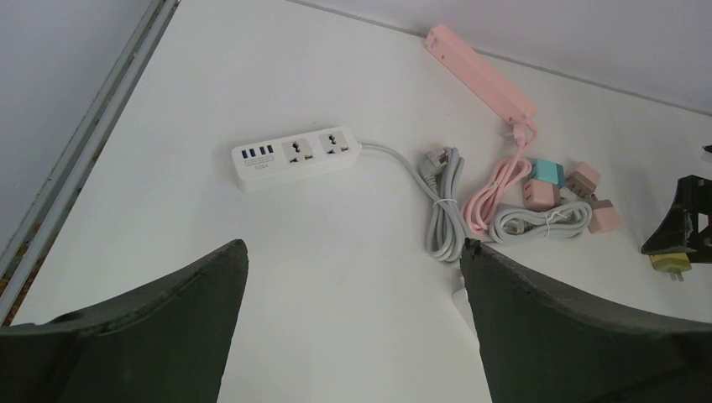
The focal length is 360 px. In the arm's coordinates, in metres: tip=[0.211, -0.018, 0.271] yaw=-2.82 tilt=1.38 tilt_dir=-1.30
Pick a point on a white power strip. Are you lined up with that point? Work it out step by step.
White power strip: at (285, 159)
Going straight down, the gripper lands at: (299, 336)
Error right in the image ≈ -0.032 m
Error up in the image ≈ 0.197 m
Image right, in the arm's axes = (cos(yaw), sin(yaw)) = (cos(-2.82), sin(-2.82)) = (-0.949, -0.316)
Image up, in the arm's axes = (-sin(yaw), cos(yaw)) = (0.316, -0.949)
Move = error right × image right + error up × image up = -0.032 × (-0.949, -0.316) + 0.197 × (0.316, -0.949) = (0.093, -0.177) m
Goal = tip + move = (0.211, -0.018) + (0.093, -0.177) = (0.304, -0.195) m
Length of the move = √(0.093² + (-0.177)²) = 0.200 m
Lined up (within 0.02 m)? 0.200 ≥ 0.02, so no
